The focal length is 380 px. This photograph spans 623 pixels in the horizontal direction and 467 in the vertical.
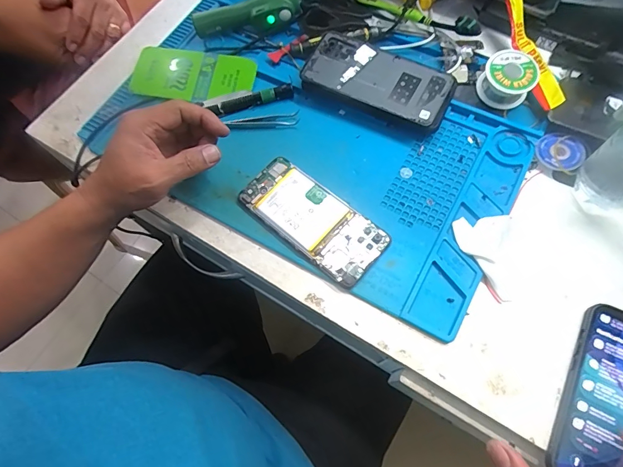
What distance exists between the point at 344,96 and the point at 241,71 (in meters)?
0.145

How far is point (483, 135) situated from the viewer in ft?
1.351

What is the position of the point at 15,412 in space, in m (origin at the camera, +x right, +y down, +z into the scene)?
(-0.206, 0.124, 0.262)

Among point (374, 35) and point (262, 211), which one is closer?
point (262, 211)

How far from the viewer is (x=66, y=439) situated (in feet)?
0.904

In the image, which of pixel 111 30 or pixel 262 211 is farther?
pixel 111 30

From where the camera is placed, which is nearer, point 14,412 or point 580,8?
point 14,412

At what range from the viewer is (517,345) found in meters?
0.333

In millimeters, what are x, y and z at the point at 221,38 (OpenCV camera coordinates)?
(-121, -263, 509)

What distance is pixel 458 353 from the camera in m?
0.332

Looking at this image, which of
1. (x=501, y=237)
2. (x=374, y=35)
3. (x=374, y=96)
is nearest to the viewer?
(x=501, y=237)

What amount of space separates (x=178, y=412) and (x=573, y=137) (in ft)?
1.538

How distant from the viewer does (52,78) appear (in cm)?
69.3

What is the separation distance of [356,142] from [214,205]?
6.83 inches

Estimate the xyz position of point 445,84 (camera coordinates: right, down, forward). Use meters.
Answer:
(0.145, -0.161, 0.409)

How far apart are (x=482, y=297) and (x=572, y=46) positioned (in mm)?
333

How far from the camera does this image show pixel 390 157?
0.413 meters

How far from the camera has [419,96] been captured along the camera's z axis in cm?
40.7

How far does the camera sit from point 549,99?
39.7 cm

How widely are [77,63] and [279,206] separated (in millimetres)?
493

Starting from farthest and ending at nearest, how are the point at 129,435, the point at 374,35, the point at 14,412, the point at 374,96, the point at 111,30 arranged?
the point at 111,30 → the point at 374,35 → the point at 374,96 → the point at 129,435 → the point at 14,412

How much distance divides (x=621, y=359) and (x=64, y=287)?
1.765ft

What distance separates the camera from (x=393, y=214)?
1.274ft
